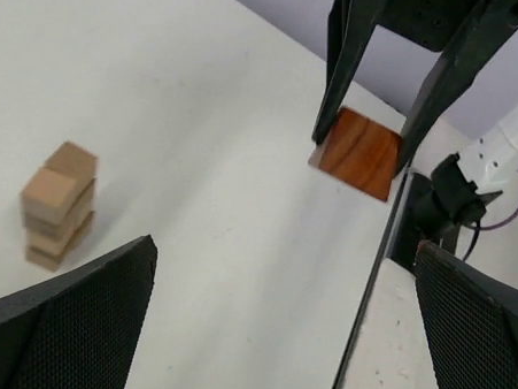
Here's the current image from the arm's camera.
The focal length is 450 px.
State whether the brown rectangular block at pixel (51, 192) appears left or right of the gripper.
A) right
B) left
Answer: B) left
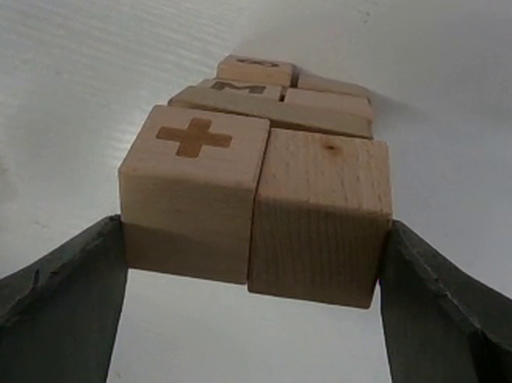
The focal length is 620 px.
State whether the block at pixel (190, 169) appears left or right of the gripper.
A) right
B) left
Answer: B) left
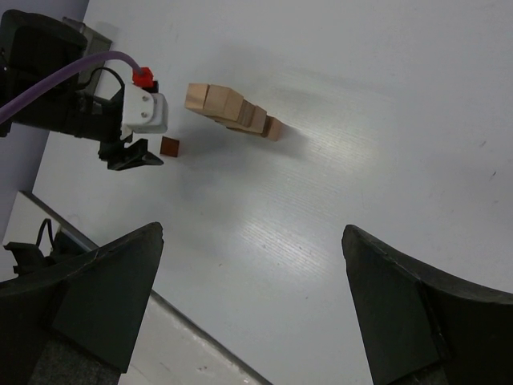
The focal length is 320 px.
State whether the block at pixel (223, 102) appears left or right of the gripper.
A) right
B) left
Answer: B) left
